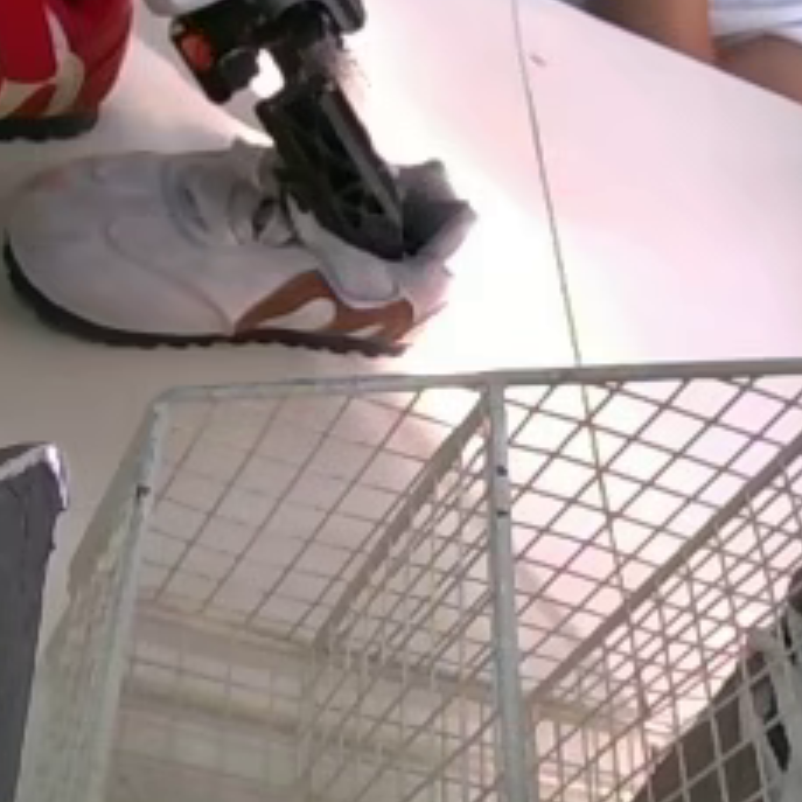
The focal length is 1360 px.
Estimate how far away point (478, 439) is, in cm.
28.6
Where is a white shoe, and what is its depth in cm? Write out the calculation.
Position in the image: (134, 250)
Edge pixels: (8, 239), (449, 253)
Size in the image = sqrt((449 - 8)^2 + (253 - 239)^2) = 441 px
Physical size: about 14.3 cm
Depth = focal length * physical size / size in the image = 1360 * 14.3 / 441 = 44.1 cm
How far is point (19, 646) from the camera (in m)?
0.093
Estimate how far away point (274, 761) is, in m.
0.373
